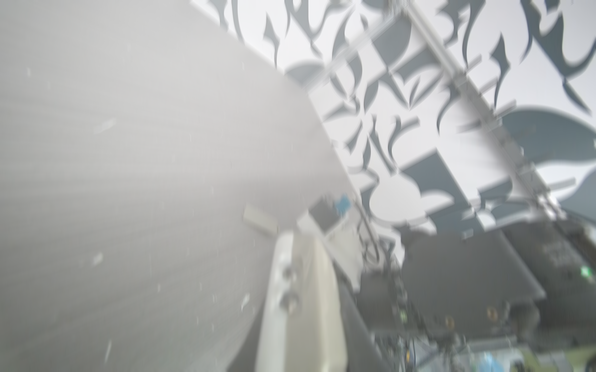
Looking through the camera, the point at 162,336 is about 16.1 cm away.
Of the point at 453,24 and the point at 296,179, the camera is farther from the point at 453,24.
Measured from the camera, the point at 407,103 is 73.7 cm away.
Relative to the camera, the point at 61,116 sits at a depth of 17.3 cm.
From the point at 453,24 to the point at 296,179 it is 71.7 cm.
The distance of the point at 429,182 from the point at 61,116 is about 82.3 cm.
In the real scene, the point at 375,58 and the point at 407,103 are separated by 20.5 cm, point to point.
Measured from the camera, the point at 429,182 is 70.7 cm away.
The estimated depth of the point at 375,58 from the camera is 78.7 cm.
